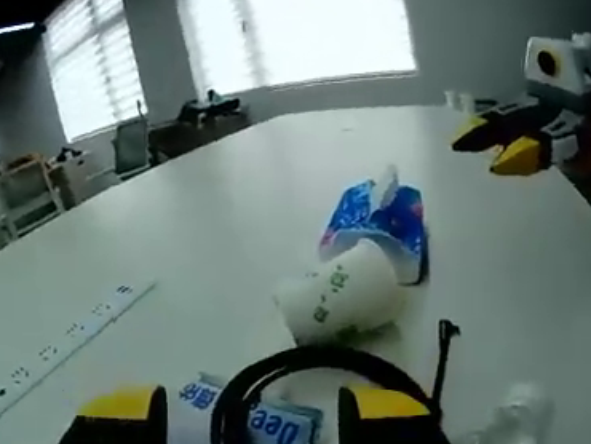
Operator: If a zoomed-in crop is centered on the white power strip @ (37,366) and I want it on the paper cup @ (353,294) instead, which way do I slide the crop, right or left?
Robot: right
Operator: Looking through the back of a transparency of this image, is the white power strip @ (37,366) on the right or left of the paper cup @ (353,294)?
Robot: right
